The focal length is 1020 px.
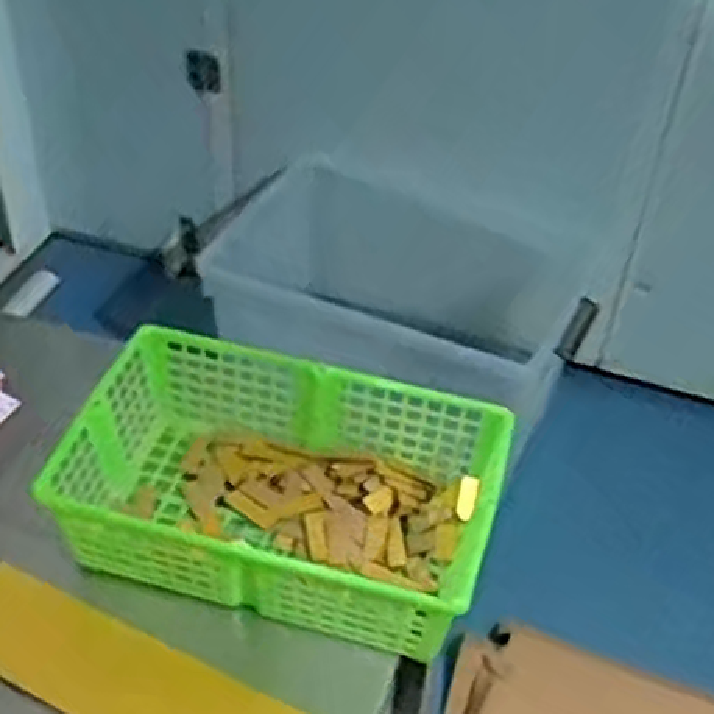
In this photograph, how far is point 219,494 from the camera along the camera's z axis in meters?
0.861

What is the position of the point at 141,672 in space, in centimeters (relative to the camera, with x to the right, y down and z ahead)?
(-15.8, 23.1, 72.2)

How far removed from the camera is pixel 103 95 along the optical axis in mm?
1931

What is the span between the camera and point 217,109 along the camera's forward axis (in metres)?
1.903

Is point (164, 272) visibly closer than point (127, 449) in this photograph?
No

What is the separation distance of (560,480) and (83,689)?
4.264ft

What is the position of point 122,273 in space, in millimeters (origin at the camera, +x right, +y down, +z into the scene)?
(-482, -170, 2091)

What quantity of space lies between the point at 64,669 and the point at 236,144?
137.7cm

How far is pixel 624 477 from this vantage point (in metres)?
1.857

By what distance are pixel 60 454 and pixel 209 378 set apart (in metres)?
0.159

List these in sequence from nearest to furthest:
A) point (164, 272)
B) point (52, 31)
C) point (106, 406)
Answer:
point (106, 406), point (52, 31), point (164, 272)

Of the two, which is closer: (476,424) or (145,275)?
(476,424)

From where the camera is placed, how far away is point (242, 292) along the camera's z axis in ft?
5.321

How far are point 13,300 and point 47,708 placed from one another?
1.500 meters

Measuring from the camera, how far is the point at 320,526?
0.831 m

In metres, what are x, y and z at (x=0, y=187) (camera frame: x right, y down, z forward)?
(-0.704, -0.333, 2.016)

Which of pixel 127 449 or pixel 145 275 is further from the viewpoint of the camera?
pixel 145 275

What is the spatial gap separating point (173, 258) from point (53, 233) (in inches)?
9.76

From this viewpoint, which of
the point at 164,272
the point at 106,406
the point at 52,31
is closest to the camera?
the point at 106,406

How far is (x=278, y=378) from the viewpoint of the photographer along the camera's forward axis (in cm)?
87.0

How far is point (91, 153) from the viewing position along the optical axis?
1985 millimetres

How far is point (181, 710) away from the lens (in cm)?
71.0

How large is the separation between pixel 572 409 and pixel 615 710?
57.3 centimetres
